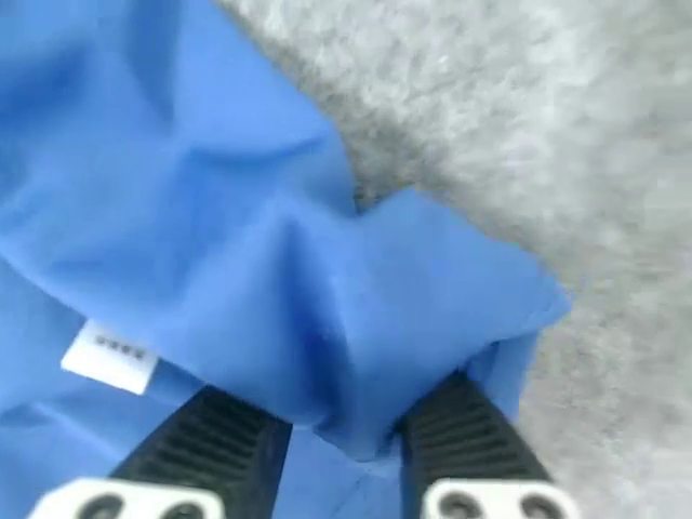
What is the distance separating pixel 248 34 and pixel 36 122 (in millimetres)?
49

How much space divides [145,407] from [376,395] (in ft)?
0.22

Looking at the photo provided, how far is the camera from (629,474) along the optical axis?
0.531 feet

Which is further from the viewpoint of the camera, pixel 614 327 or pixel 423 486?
pixel 614 327

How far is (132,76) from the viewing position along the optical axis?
102 mm

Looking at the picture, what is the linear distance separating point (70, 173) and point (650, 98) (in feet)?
0.44

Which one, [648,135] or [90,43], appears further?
[648,135]

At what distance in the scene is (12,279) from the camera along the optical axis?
0.382 ft

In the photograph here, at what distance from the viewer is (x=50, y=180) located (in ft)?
0.35

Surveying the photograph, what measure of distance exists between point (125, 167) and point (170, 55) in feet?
0.09

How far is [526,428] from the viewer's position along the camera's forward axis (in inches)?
6.00

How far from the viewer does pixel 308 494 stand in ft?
0.48

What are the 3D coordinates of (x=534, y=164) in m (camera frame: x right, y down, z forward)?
(0.044, -0.023, 0.121)

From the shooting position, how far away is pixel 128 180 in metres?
0.11

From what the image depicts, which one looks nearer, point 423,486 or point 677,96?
point 423,486

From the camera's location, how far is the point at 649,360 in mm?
145

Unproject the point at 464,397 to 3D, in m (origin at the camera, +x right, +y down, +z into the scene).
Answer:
(0.023, 0.029, 0.103)
